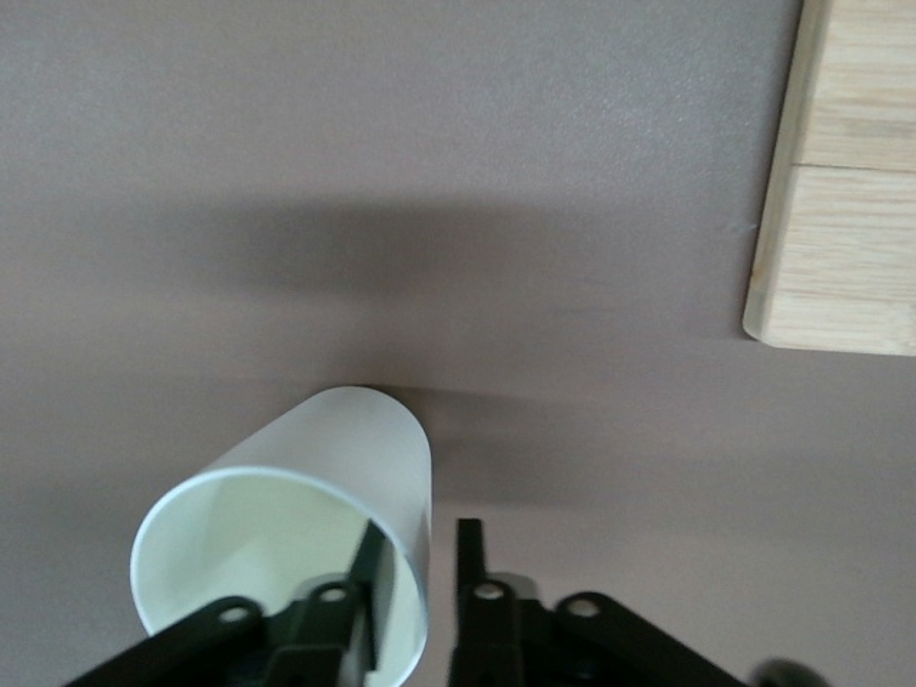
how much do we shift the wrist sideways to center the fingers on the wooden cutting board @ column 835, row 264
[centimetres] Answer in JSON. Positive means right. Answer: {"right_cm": 12.5}
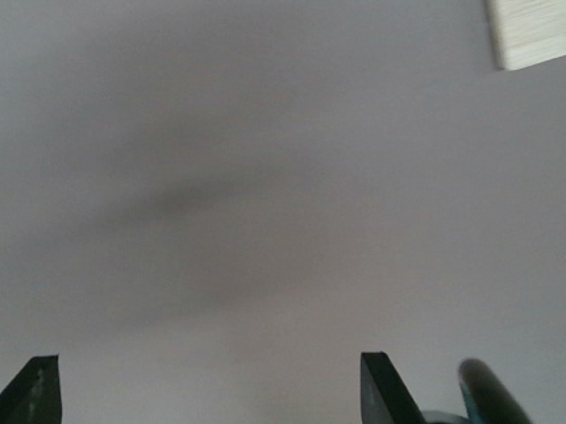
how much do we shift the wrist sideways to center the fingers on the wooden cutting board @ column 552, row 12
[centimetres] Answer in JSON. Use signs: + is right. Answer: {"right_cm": 23.3}
